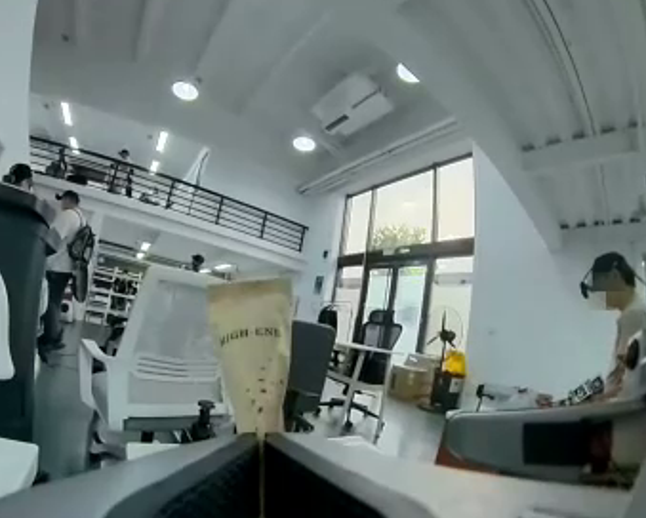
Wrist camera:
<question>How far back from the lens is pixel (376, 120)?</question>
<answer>Its depth is about 5.508 meters.</answer>
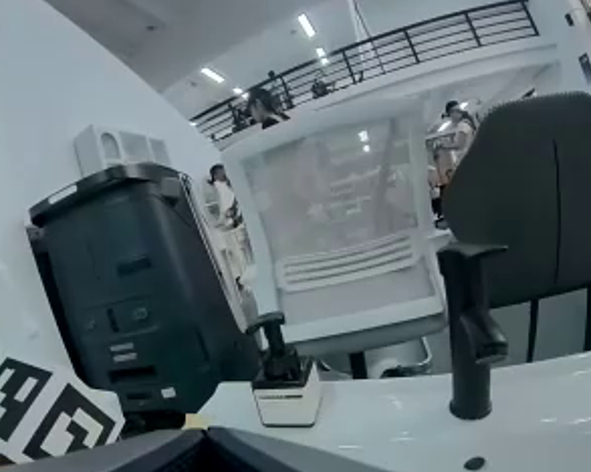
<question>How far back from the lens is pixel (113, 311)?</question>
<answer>Its depth is about 0.842 meters.</answer>
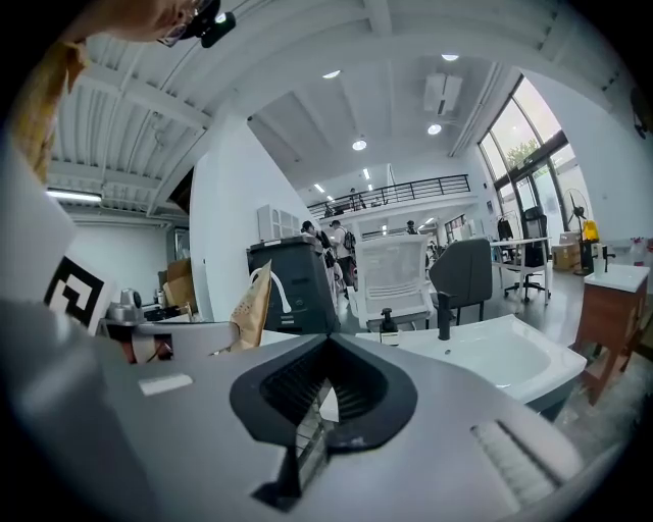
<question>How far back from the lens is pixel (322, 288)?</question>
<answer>Its depth is about 1.168 meters.</answer>
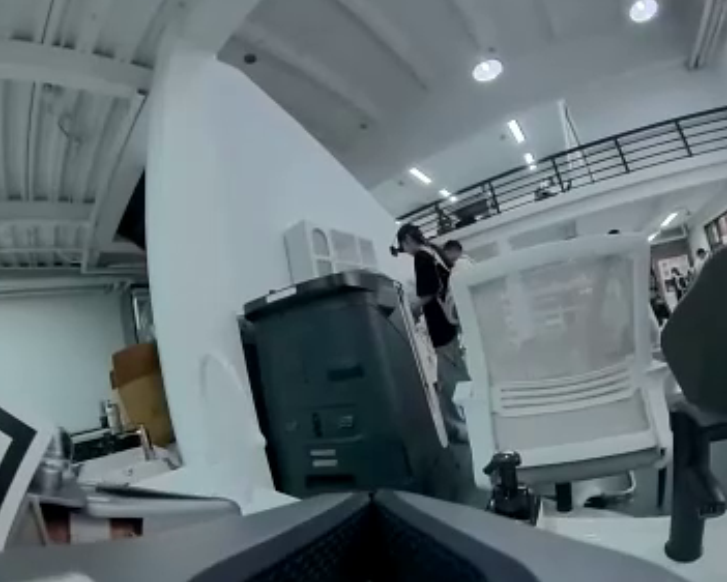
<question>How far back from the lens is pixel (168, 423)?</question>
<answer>Its depth is about 1.696 meters.</answer>
